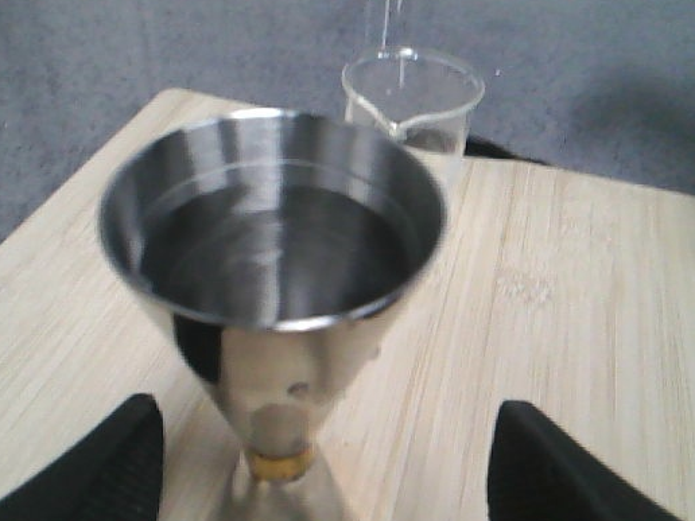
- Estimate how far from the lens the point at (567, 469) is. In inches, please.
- 3.6 in.
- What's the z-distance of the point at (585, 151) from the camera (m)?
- 0.354 m.
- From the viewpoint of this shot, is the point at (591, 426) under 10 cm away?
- No.
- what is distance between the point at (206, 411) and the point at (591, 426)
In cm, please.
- 11.7 cm.
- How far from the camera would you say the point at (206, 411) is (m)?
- 0.199 m.
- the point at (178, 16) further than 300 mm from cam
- Yes.
